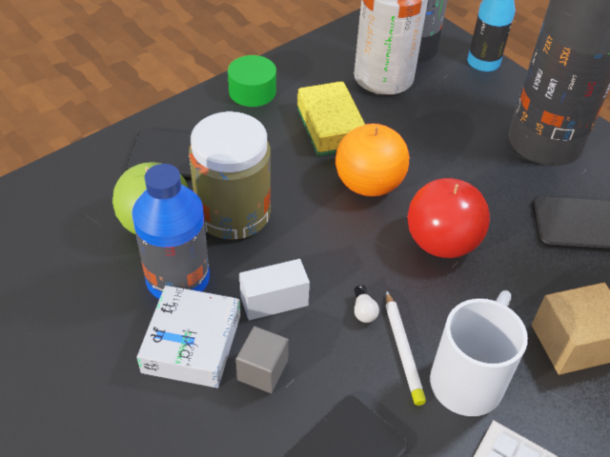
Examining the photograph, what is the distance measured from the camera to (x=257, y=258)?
777mm

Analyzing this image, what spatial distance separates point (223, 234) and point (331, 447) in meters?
0.248

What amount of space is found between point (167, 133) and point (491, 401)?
1.529 feet

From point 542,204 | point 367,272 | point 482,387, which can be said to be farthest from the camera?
point 542,204

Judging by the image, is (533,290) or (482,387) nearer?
(482,387)

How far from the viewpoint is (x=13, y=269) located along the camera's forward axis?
75.7 cm

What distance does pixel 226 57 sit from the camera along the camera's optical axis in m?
2.517

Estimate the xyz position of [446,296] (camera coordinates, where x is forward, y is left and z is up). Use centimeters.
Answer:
(75.3, -13.9, -6.7)

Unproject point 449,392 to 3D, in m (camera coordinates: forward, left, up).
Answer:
(0.658, -0.124, -0.141)

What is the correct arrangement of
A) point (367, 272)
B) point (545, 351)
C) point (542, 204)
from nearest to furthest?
point (545, 351) → point (367, 272) → point (542, 204)

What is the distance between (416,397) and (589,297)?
0.183 metres

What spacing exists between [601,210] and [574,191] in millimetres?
41

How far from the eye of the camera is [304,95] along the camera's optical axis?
2.937 feet

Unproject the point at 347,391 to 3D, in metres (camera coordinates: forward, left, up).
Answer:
(0.682, -0.038, -0.145)

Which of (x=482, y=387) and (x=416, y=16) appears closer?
(x=482, y=387)

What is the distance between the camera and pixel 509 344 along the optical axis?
661 millimetres

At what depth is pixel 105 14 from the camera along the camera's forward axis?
2651mm

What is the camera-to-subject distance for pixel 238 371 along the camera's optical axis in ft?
2.204

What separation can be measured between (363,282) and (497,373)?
7.31 inches

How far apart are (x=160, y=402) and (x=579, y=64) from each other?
522mm

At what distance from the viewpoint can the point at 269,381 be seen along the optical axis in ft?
2.171

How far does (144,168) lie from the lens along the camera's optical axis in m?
0.757
